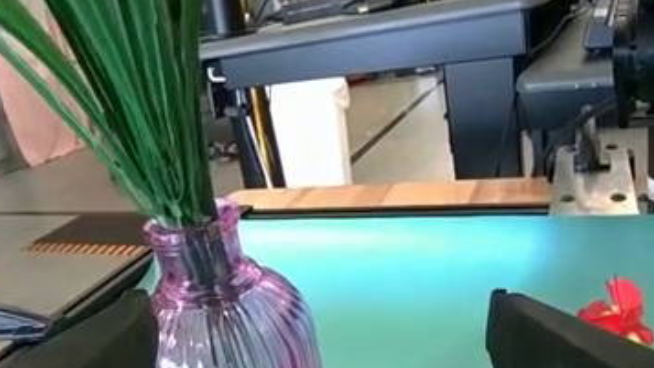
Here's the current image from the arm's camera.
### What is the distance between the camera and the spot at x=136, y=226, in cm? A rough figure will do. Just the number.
311

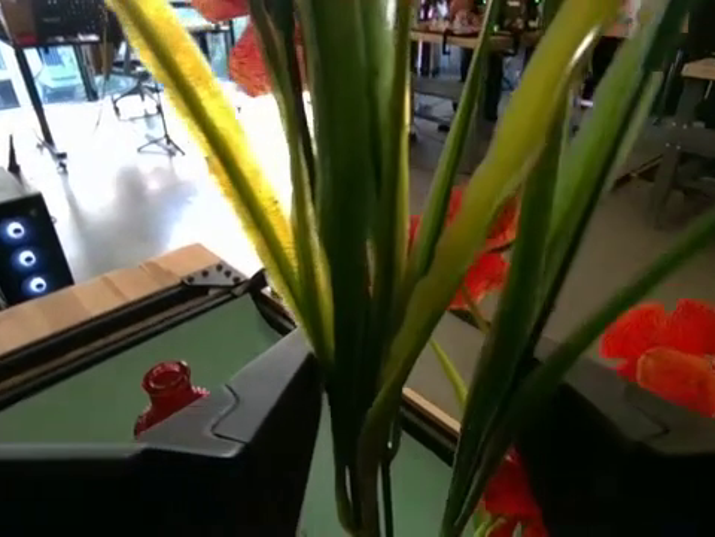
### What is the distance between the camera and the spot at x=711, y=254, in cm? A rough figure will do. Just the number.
233

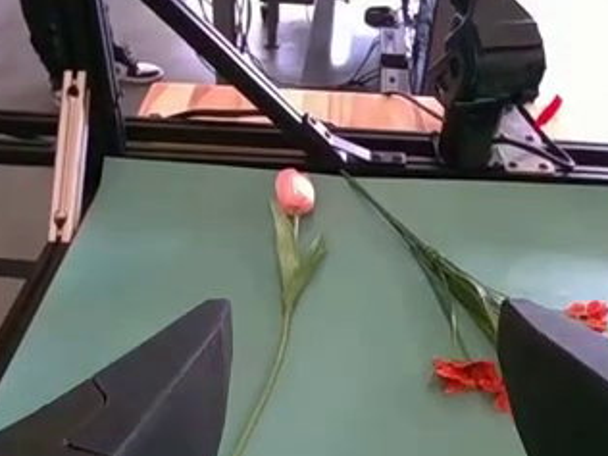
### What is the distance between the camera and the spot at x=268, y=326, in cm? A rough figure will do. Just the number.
48

